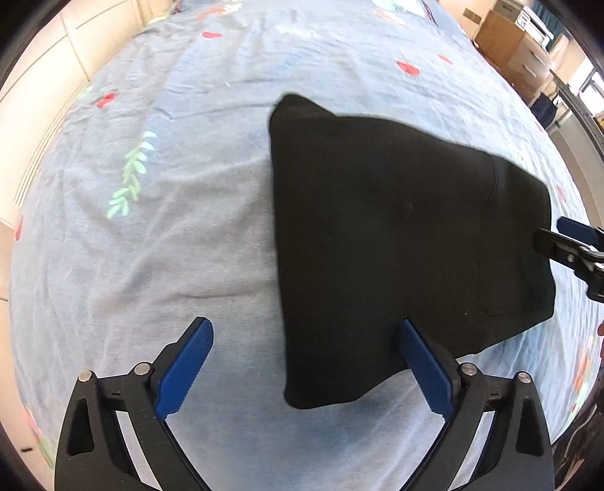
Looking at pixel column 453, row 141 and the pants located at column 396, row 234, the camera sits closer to the pants located at column 396, row 234.
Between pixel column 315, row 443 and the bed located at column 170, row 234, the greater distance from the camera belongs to the bed located at column 170, row 234.
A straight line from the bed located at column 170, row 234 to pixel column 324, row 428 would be 17.9 centimeters long.
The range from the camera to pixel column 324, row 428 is 12.5 centimeters.
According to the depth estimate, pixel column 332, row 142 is 14.5 centimeters from the camera.
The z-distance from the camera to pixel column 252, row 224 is 15.9 centimeters.
